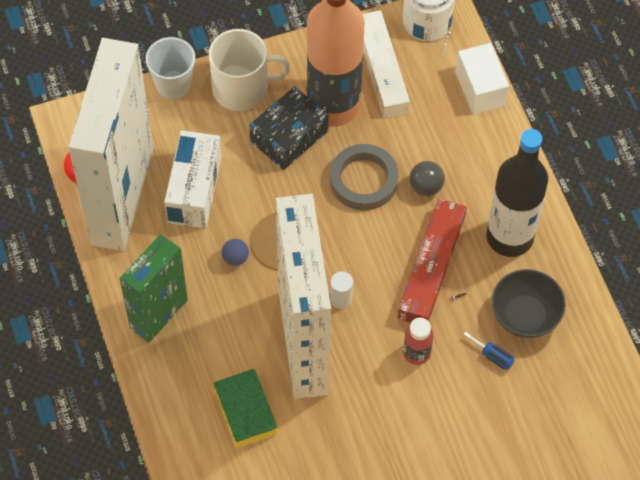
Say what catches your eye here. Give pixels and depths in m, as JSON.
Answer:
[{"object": "ball", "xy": [427, 178], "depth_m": 2.829}, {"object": "screwdriver", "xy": [494, 353], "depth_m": 2.726}]

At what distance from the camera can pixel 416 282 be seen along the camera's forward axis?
276.4 centimetres

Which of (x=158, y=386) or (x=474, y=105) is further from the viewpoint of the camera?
(x=474, y=105)

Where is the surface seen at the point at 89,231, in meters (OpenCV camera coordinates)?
(-0.355, -0.013, 2.787)

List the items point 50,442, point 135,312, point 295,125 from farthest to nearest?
1. point 50,442
2. point 295,125
3. point 135,312

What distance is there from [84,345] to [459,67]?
1.20m

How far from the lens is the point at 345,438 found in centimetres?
268.5

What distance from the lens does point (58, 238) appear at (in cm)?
387.9

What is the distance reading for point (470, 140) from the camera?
2923mm

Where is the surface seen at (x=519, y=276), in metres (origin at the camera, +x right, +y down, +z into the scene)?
(0.306, 0.056, 2.776)

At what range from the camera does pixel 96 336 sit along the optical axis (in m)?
3.77

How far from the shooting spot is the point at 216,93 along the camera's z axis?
293.2 cm

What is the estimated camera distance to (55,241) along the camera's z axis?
3876mm

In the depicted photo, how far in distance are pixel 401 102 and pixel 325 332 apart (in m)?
0.55

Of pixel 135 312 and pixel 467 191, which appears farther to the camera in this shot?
pixel 467 191

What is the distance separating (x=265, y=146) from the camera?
2.88m

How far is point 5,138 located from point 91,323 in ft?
1.63

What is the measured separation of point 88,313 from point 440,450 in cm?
131.2
